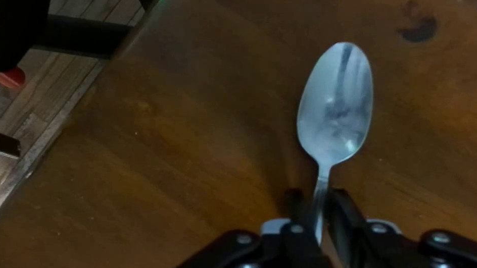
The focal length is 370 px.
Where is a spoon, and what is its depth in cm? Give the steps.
Pixel: (336, 104)
Endpoints: (297, 133), (358, 149)
Span in pixels = √((358 − 297)² + (149 − 133)²) = 63 px
True span ≈ 2.9 cm
Distance from the camera = focal length × true span ÷ span in pixels = 370 × 2.9 ÷ 63 = 17.0 cm
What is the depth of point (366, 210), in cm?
17.7
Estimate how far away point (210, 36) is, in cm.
18.6
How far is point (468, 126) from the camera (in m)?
0.18
